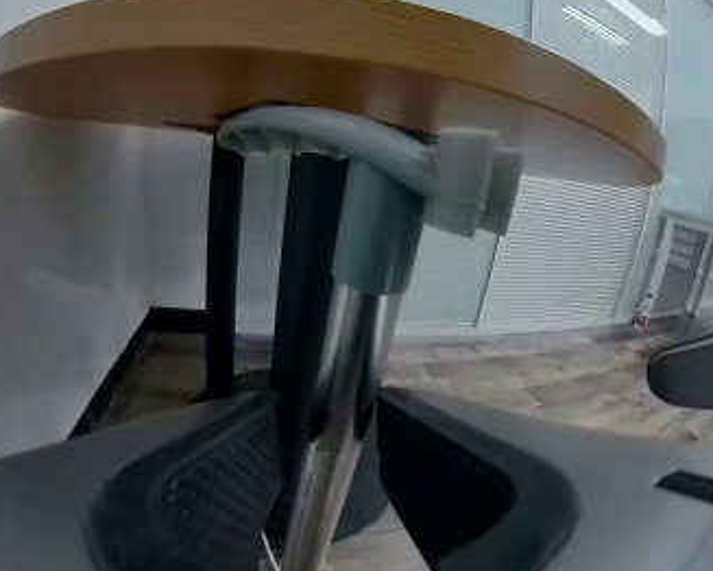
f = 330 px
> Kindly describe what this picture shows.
The picture shows an indoor room viewed from a low angle, with a grey plastic object on a shiny metal pole in front of a round wooden table, dark gripper fingers in the foreground, and glass panels with white blinds behind.
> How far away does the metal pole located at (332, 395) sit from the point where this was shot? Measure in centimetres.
8.7 cm
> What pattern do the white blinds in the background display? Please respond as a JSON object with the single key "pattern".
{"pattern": "horizontal stripes"}
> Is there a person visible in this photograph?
No, there is not.
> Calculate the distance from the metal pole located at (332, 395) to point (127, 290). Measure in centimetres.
101.5 cm
